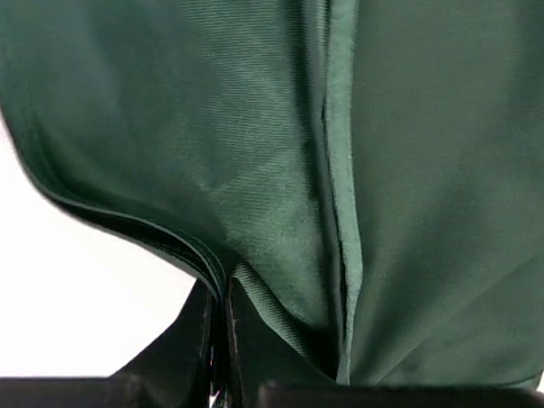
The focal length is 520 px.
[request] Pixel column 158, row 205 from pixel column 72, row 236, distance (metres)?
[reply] Roughly 0.036 metres
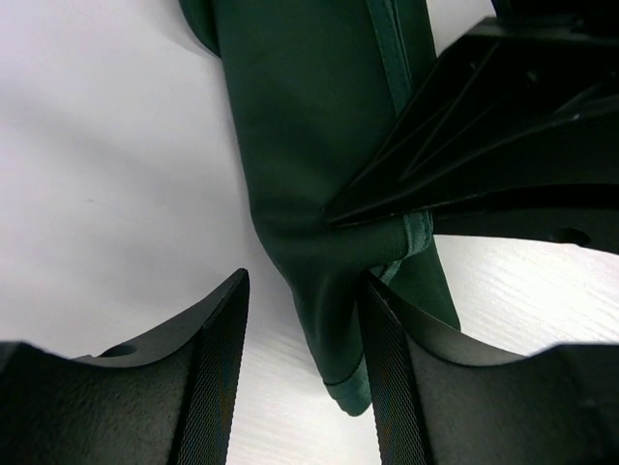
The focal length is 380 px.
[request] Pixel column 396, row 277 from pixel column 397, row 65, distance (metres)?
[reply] Roughly 0.081 metres
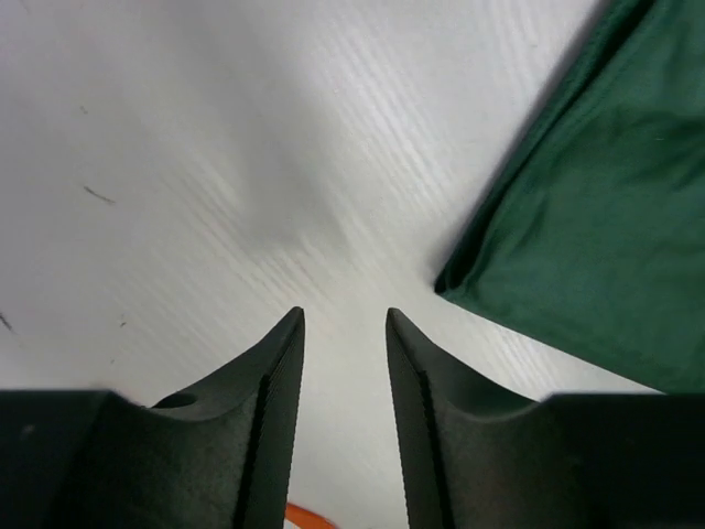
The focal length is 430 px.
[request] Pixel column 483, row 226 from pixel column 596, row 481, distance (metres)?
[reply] Roughly 0.154 metres
